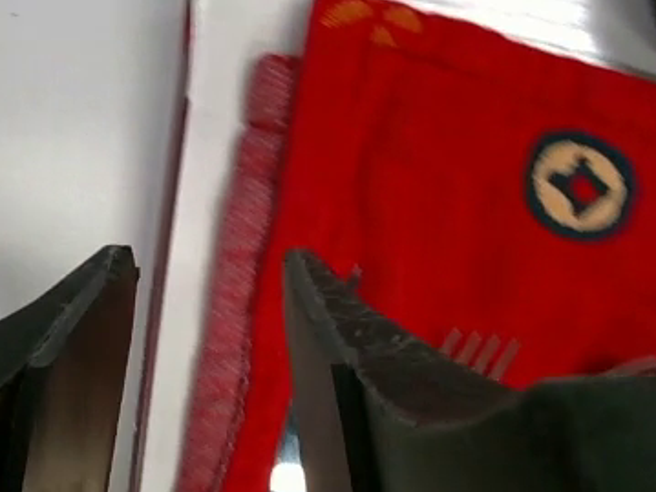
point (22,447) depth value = 2.8 in
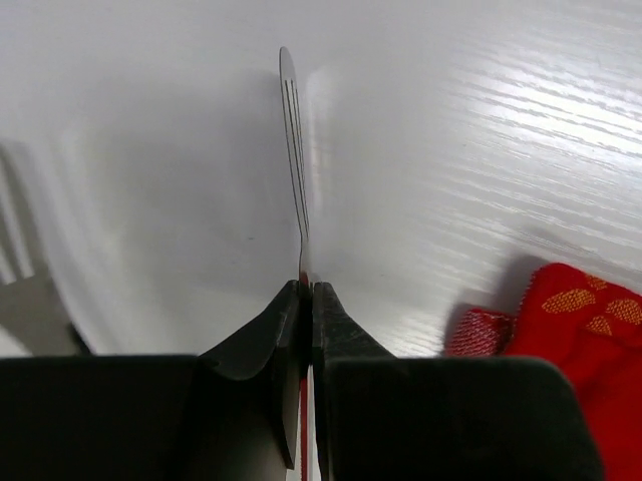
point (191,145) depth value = 6.1 in
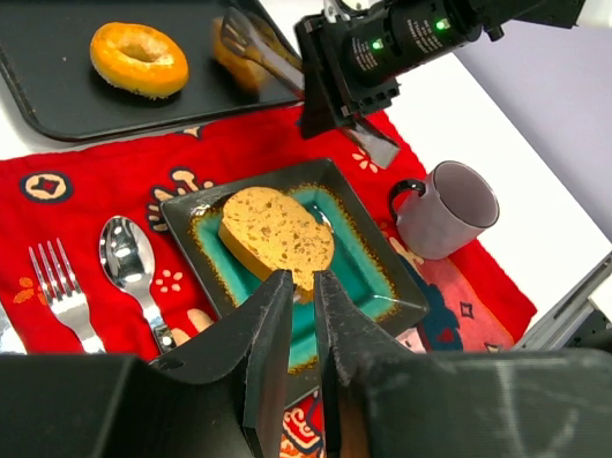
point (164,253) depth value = 15.5 in
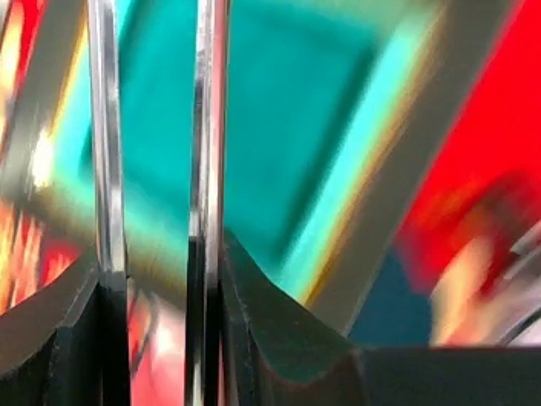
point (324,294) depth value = 11.4 in
